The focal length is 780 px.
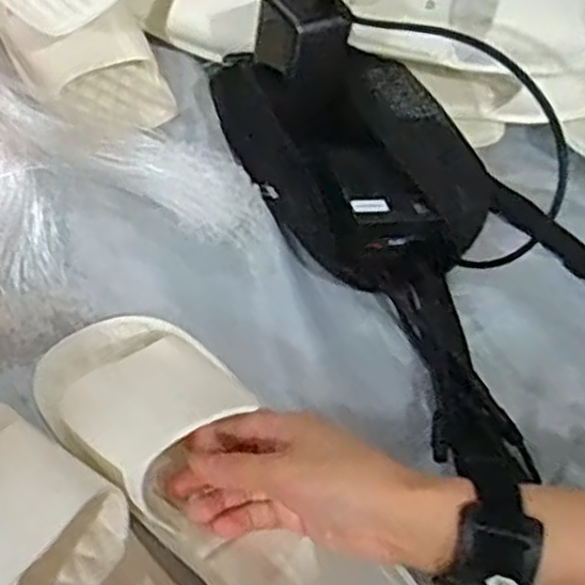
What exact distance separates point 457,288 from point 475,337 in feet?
0.152

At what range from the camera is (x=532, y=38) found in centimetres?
63.8

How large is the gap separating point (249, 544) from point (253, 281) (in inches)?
7.69

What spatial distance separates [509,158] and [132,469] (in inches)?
17.64

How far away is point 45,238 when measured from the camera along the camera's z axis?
21.38 inches

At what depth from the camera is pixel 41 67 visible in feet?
2.041

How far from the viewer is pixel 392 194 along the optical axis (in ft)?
1.884

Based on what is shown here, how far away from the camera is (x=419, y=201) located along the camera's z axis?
0.576 meters

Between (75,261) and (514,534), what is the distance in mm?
335

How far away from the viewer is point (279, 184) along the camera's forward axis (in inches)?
22.86

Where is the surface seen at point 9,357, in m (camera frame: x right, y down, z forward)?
(-0.187, 0.043, 0.487)

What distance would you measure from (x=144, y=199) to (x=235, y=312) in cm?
11.4

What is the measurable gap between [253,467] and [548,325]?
276mm

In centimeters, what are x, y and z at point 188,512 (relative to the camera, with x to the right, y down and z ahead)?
(-5.9, 12.2, 42.3)

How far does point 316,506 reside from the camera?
380 millimetres

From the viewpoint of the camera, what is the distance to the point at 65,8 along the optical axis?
56.7cm

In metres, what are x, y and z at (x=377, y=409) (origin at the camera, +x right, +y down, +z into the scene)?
(0.052, 0.076, 0.519)

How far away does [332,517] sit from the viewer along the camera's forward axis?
0.379m
